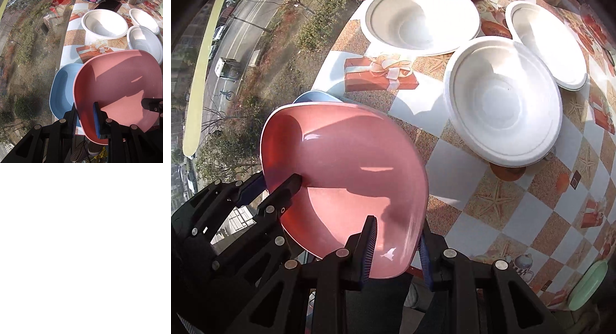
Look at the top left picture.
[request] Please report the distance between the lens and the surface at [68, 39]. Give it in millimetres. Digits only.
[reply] 227
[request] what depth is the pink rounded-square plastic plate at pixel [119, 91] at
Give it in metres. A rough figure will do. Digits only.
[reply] 0.12
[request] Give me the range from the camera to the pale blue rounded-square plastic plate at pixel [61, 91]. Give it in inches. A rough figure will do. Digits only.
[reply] 8
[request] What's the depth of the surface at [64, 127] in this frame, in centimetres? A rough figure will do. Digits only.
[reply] 7
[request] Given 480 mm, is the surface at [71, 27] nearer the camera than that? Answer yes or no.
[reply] Yes.
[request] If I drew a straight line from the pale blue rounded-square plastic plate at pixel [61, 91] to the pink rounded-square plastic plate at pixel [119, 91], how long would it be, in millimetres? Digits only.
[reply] 129
